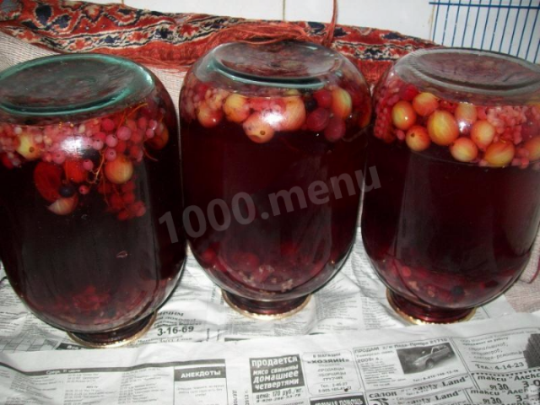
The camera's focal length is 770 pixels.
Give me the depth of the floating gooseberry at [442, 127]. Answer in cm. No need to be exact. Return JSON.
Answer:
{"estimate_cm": 59}
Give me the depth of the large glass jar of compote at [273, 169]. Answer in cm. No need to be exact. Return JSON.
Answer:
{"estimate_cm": 60}
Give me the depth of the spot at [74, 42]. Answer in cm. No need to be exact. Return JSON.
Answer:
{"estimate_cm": 76}
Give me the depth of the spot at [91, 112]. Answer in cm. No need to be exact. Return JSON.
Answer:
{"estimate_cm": 56}
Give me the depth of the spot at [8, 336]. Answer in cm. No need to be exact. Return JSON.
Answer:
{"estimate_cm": 69}
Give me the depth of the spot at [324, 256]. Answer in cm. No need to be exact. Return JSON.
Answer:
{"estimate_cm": 66}
